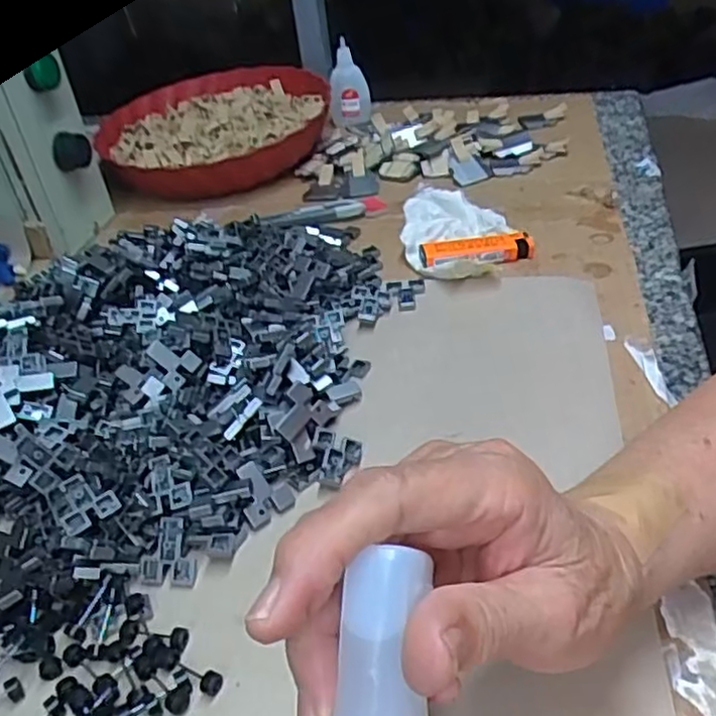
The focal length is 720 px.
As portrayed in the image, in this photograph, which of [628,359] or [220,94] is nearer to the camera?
[628,359]

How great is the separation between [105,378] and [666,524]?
0.326m

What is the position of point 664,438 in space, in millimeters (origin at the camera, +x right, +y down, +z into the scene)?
(131, 34, 307)

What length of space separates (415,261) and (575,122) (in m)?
0.322

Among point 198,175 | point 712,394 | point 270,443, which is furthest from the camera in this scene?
point 198,175

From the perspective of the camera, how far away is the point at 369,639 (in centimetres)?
16.9

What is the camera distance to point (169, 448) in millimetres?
367

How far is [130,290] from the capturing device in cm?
50.7

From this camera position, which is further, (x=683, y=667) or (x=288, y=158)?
(x=288, y=158)

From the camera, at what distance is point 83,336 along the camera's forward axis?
461 mm

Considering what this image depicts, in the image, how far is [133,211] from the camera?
67.7 centimetres

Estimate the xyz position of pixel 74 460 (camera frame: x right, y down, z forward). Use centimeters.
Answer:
(-14.8, 5.4, 37.4)

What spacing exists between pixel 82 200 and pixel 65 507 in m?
0.352

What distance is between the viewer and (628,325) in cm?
45.0

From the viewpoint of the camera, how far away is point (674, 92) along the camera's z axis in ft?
7.457

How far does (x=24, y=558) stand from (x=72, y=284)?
20.9 centimetres

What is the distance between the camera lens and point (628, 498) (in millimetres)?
263

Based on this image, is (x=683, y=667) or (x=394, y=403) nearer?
(x=683, y=667)

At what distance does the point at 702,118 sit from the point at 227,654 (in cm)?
244.7

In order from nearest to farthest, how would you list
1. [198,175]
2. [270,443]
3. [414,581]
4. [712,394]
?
[414,581] < [712,394] < [270,443] < [198,175]

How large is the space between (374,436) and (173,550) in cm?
12.2

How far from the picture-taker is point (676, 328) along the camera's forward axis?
460 mm

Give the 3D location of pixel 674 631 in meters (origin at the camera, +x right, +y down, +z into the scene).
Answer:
(0.130, 0.113, 0.294)
